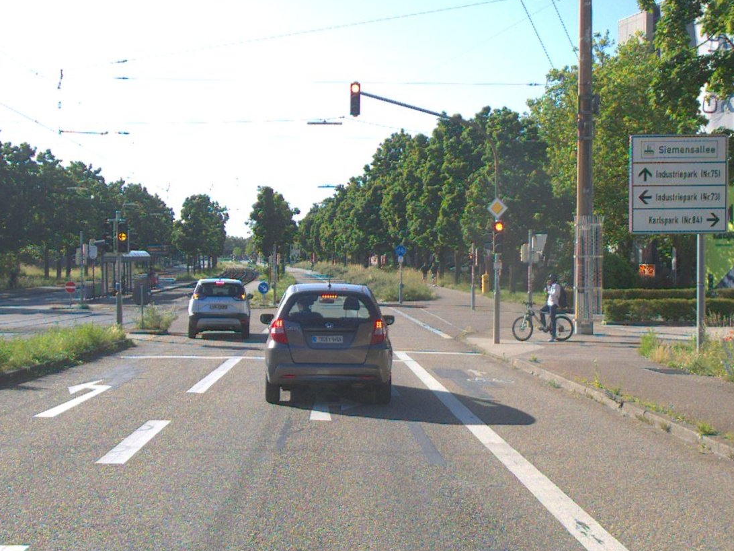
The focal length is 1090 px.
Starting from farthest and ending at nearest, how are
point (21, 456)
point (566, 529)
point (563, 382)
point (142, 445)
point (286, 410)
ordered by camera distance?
point (563, 382), point (286, 410), point (142, 445), point (21, 456), point (566, 529)

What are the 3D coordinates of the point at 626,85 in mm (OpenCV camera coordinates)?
(15412, -10775, 64888)

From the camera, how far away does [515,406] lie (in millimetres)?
14145

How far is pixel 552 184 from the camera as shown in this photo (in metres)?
69.6

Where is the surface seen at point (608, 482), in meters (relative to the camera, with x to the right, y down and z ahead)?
(1.92, 1.57, 8.63)

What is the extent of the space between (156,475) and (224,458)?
99 centimetres

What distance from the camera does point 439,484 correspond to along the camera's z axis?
845cm

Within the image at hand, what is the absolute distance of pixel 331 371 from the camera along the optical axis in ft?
45.0

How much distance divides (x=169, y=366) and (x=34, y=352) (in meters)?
2.45

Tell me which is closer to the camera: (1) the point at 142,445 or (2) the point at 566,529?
(2) the point at 566,529

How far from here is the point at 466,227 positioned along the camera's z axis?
65016 millimetres

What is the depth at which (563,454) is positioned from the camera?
32.9ft

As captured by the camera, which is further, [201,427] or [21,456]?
[201,427]

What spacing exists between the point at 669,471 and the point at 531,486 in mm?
1469

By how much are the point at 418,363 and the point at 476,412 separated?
8231 mm

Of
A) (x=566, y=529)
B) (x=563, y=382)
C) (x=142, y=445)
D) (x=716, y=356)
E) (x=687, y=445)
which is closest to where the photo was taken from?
(x=566, y=529)

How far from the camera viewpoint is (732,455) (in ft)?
33.6

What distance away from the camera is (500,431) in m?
11.6

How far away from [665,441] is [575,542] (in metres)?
4.85

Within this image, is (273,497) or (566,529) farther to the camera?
(273,497)

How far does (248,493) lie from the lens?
7.96m

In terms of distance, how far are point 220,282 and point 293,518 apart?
22.7m

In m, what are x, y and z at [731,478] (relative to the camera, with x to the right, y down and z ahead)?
(3.02, 1.61, 9.02)
